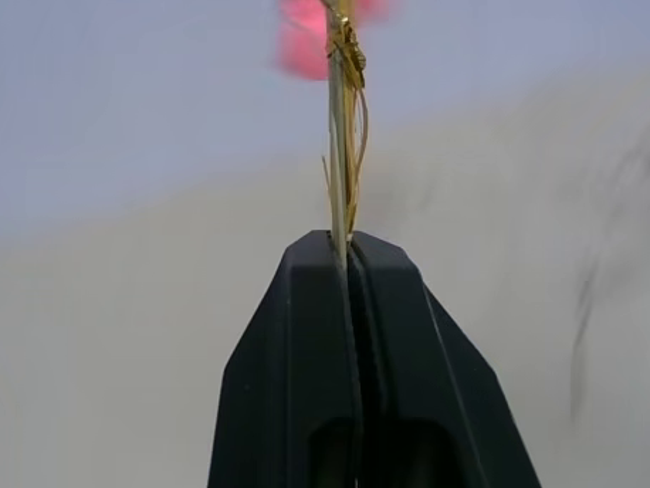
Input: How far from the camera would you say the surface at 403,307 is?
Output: 7.2 cm
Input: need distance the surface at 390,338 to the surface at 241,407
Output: 1.9 cm
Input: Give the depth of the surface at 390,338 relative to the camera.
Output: 6.7 cm
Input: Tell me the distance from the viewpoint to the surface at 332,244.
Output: 8.6 cm
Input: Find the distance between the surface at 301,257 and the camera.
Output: 7.9 cm
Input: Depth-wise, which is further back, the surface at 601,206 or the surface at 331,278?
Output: the surface at 601,206
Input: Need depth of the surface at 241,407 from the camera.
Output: 6.3 cm
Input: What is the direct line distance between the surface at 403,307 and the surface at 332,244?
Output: 1.9 cm
